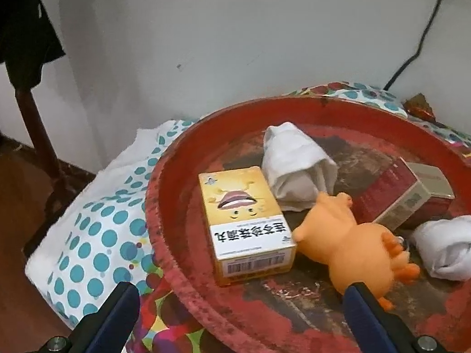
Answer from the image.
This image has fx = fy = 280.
Suppose a robot drags the orange toy seen at [365, 253] a little to the left. Relative to the image, is that toward the centre or away from the centre?
A) toward the centre
B) away from the centre
A) toward the centre
Suppose another picture is butted against this photo's left edge. Is the orange toy seen at [365, 253] nearer that shared border than the opposite edge?
A) no
B) yes
A) no
